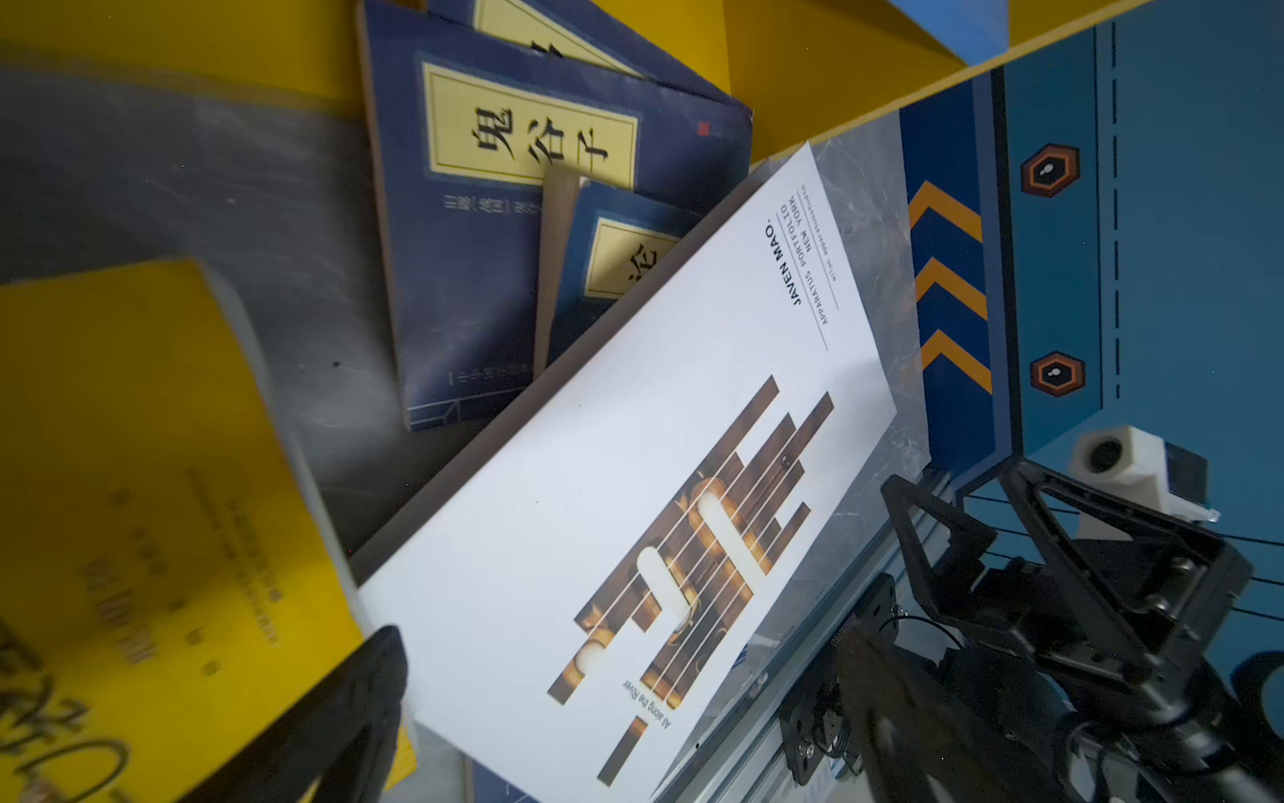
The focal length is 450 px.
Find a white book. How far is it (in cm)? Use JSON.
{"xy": [604, 545], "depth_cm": 18.3}
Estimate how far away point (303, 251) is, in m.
0.16
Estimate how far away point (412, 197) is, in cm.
15.2
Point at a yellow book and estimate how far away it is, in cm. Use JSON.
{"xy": [176, 611], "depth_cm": 10.9}
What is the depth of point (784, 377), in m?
0.23
